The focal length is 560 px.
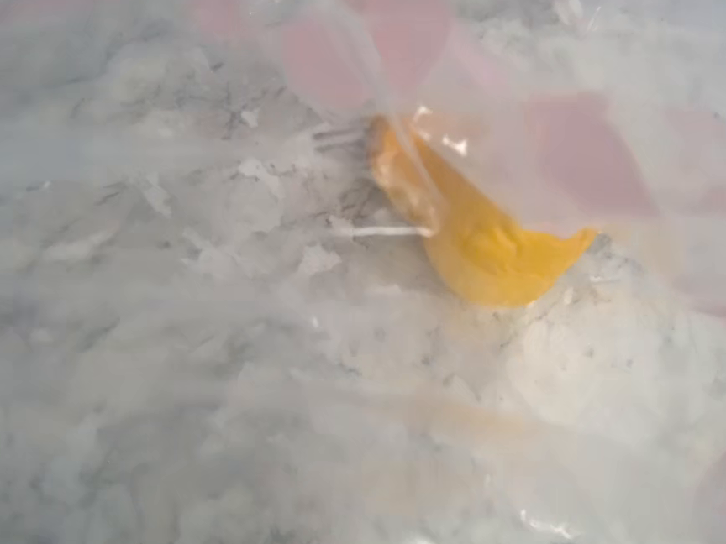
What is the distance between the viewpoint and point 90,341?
0.158 metres

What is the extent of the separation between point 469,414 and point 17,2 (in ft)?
0.622

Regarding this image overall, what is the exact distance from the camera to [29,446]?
0.145 meters

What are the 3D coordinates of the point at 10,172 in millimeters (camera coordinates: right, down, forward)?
(-95, -26, 165)

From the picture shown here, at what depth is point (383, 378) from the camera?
18.8 centimetres

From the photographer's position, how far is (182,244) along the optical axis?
0.581 ft

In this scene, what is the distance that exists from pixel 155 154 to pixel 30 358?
66 mm

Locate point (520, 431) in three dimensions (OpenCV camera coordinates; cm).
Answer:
(5.8, 5.4, 20.2)

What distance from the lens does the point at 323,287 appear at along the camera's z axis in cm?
19.0

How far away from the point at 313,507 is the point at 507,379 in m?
0.084

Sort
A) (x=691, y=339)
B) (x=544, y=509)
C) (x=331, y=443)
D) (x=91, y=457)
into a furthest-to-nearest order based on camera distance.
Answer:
(x=691, y=339)
(x=544, y=509)
(x=331, y=443)
(x=91, y=457)

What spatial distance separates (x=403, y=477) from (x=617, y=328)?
0.408ft

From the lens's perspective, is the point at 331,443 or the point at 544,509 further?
the point at 544,509

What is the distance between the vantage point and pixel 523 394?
0.208 metres

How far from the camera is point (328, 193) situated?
0.670ft

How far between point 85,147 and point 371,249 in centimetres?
9.3

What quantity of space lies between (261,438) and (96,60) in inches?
4.80

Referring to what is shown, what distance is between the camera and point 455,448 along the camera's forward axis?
0.621 feet

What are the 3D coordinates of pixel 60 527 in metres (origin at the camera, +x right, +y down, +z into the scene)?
(-0.069, 0.055, 0.142)

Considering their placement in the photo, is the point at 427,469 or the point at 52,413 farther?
the point at 427,469

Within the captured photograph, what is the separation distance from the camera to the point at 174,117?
191mm

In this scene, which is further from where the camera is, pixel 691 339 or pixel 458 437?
pixel 691 339

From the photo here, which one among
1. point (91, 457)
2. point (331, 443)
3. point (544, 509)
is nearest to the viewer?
point (91, 457)
